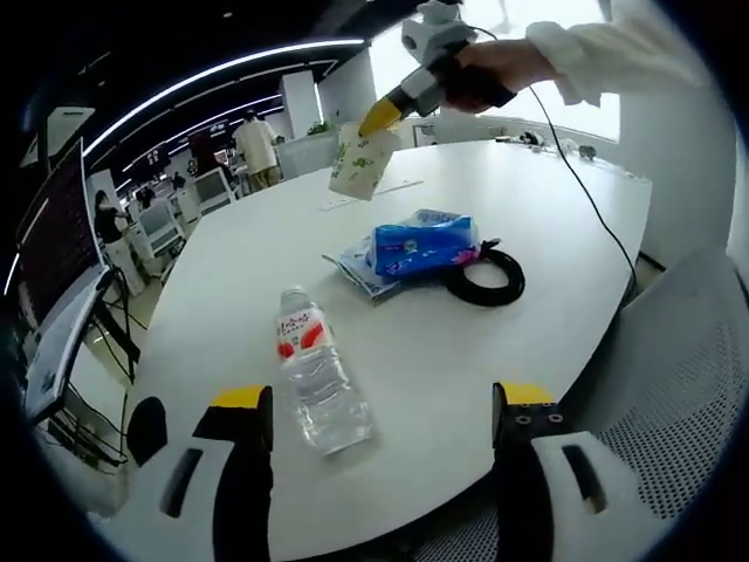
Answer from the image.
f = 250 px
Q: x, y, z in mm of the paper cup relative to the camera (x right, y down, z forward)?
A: [-20, -127, 243]
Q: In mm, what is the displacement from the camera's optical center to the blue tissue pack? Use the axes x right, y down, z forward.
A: [28, -35, 319]
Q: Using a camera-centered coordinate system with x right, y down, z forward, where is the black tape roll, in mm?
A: [84, 0, 285]
